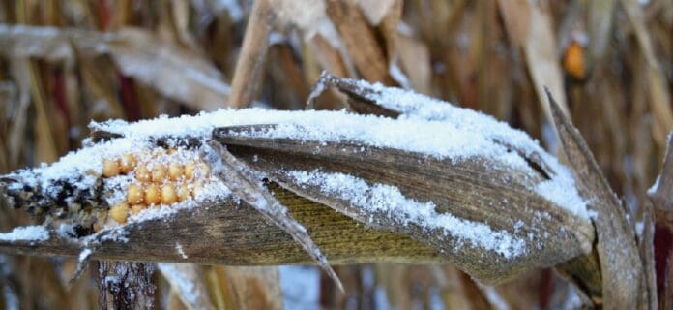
[INFO] the dried leaf @ [262, 201] depth value: 39.9 cm
[INFO] point [119, 139] depth value: 41.6 cm
[INFO] point [413, 184] depth value: 44.6 cm
[INFO] point [366, 138] depth value: 44.0 cm
[INFO] point [235, 224] depth value: 42.4 cm
